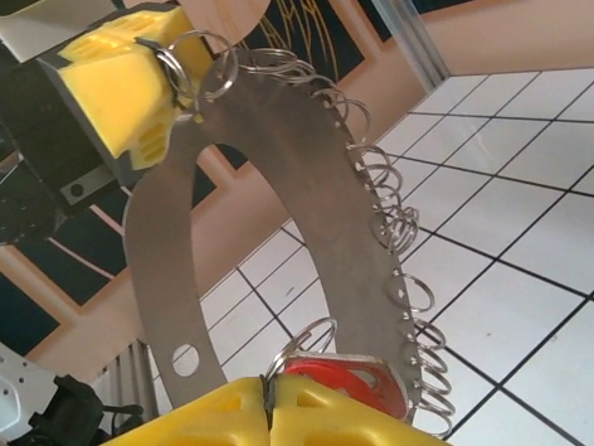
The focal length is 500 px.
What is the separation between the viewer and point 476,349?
1.404 feet

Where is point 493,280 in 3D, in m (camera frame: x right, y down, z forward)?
(0.182, 0.053, 0.475)

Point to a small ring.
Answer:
[313, 337]

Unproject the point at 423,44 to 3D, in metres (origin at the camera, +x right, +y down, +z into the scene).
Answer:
(0.224, -0.318, 0.902)

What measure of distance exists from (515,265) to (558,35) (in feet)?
1.229

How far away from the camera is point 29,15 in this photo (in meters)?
0.200

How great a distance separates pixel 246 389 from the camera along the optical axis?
0.083m

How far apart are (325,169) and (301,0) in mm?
738

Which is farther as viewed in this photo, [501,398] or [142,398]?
[142,398]

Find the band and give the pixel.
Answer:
[316,187]

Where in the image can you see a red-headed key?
(341, 374)

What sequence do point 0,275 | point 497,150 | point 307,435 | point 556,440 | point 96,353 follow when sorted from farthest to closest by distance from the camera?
point 96,353 > point 0,275 > point 497,150 > point 556,440 > point 307,435

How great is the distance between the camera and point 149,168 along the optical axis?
0.189m

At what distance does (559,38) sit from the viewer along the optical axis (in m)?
0.675

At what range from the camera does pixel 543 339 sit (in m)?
0.399

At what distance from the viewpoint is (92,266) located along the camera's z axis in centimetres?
80.2

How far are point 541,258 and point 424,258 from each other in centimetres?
12.6

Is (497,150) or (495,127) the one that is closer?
(497,150)

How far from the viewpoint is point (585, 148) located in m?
0.538

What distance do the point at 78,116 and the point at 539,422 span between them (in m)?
0.349
